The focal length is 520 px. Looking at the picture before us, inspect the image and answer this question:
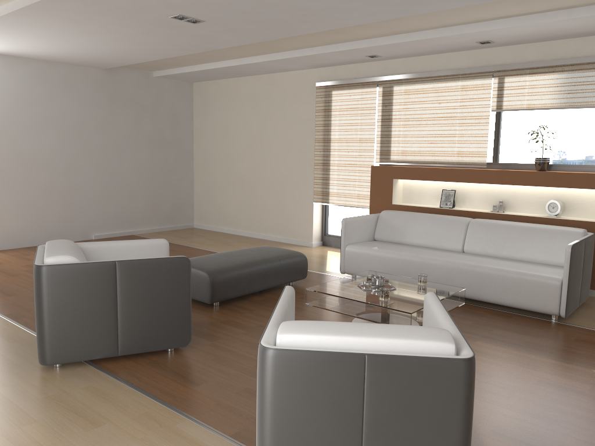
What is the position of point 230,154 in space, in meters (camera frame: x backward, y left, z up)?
(-8.40, 1.08, 1.11)

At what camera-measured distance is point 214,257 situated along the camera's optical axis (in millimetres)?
4837

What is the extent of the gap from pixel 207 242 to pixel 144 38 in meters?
3.16

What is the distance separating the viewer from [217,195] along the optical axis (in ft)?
28.5

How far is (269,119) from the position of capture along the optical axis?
778cm

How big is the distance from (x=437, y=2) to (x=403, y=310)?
94.0 inches

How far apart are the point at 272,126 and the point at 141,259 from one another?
4.88 metres

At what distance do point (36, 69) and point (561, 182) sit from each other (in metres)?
6.57

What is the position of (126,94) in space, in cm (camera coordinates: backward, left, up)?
(-793, 262, 197)

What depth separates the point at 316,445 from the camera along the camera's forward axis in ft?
5.90

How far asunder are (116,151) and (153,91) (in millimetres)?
1187

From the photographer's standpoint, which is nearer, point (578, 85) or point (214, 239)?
point (578, 85)

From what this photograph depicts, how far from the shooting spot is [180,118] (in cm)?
872

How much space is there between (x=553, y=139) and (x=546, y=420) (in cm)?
373

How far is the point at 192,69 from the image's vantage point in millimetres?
7600

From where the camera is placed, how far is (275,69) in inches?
287

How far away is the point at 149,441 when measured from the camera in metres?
2.37

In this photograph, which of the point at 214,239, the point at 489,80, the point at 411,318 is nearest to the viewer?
the point at 411,318

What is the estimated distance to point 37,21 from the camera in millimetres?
4809

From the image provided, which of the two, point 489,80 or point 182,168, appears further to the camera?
point 182,168

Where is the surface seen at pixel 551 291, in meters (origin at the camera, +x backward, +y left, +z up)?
(-4.19, -2.06, -0.56)

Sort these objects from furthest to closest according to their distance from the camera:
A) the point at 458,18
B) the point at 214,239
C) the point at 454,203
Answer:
the point at 214,239 → the point at 454,203 → the point at 458,18

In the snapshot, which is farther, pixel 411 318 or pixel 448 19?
pixel 448 19
